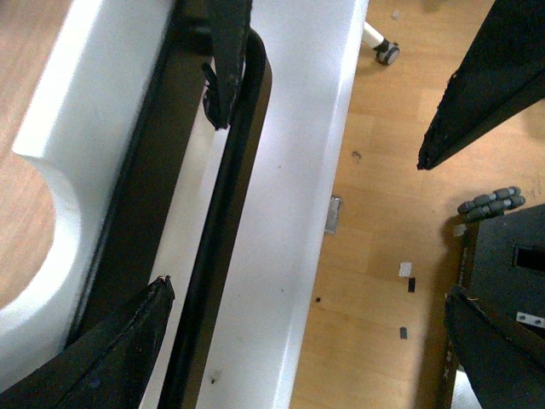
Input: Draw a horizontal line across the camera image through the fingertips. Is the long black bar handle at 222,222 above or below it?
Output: above
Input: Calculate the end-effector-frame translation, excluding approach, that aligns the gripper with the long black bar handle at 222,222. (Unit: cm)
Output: left by 2.3; up by 1.7
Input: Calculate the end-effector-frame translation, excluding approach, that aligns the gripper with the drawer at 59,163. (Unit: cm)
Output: left by 5.6; up by 4.1
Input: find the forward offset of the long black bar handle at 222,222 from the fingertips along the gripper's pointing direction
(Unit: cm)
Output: 0.6
